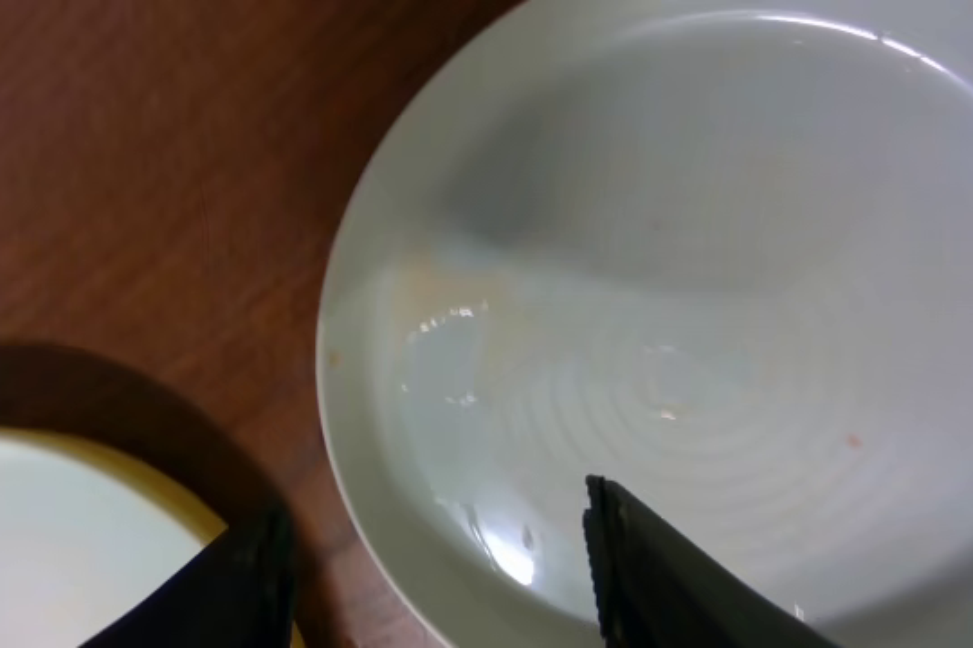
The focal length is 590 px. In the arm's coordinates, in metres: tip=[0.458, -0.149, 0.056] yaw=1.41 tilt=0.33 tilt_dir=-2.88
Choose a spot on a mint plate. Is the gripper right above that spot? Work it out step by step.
Mint plate: at (719, 270)
Going straight down, the gripper lands at: (459, 422)
Gap right in the picture ~ 0.063 m
Gap up in the picture ~ 0.042 m
Picture right, in the arm's axes = (cos(yaw), sin(yaw)) = (cos(1.41), sin(1.41)) = (0.160, 0.987)
Picture up, in the arm's axes = (-sin(yaw), cos(yaw)) = (-0.987, 0.160)
Move = gap right * picture right + gap up * picture up = 0.063 * (0.160, 0.987) + 0.042 * (-0.987, 0.160) = (-0.031, 0.069) m
Goal = tip + move = (0.458, -0.149) + (-0.031, 0.069) = (0.427, -0.080) m
Length of the move = sqrt((-0.031)**2 + 0.069**2) = 0.076 m
Lined up (within 0.02 m)? 0.076 >= 0.02, so no
